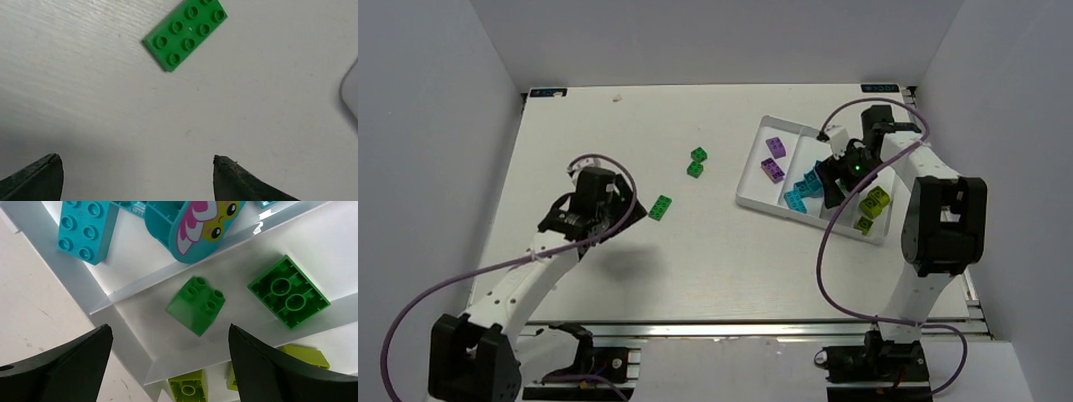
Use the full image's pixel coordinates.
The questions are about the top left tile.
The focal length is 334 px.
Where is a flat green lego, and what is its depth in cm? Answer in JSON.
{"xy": [185, 27], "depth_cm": 24.4}
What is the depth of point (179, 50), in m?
0.247
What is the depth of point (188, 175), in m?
0.289
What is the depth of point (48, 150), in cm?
23.8
